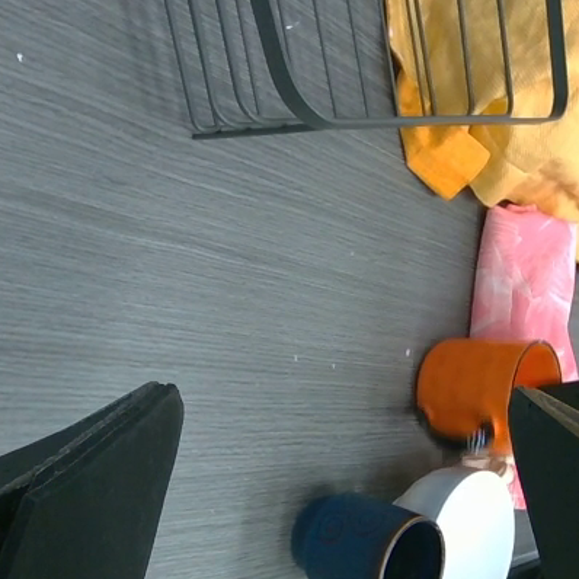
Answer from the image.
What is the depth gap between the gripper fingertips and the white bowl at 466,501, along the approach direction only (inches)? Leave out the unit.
3.0
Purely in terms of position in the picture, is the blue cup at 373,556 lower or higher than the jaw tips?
lower
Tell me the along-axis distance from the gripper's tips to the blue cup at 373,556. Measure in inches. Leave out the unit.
0.8
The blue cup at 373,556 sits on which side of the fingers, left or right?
right
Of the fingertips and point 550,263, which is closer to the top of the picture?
point 550,263
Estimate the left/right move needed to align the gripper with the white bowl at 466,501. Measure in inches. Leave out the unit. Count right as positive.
3.2
